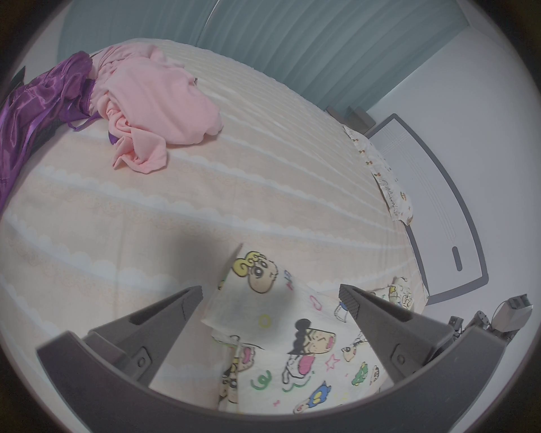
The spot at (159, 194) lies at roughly 134 mm from the camera.
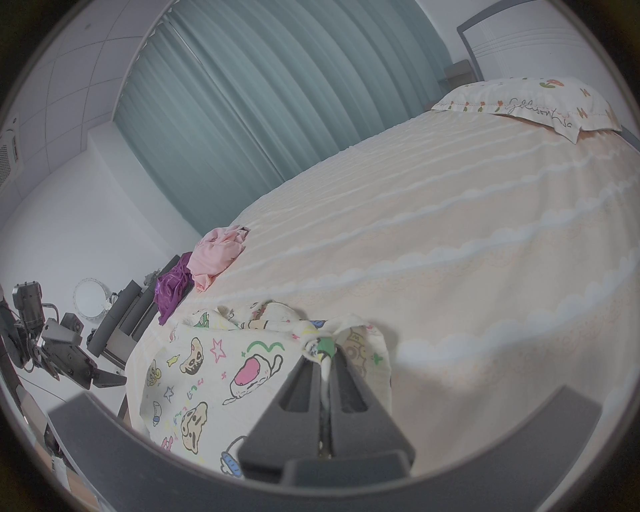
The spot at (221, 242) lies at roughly 472 mm from the camera.
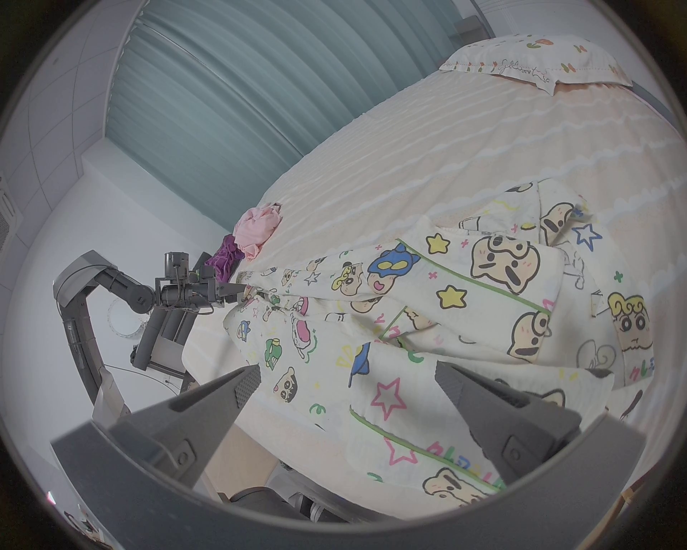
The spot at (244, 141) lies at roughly 1339 mm from the camera.
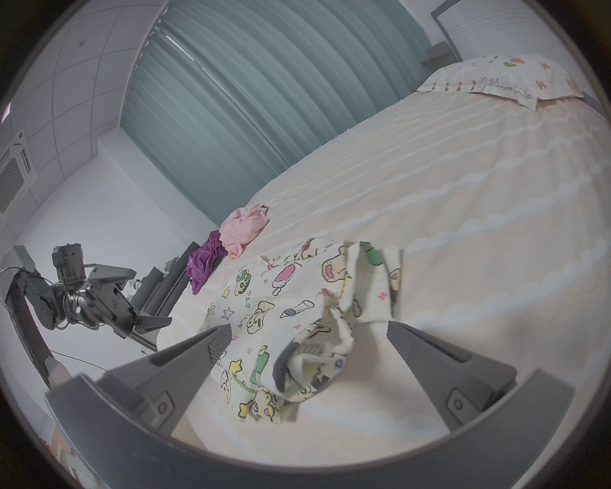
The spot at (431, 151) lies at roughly 227 mm from the camera.
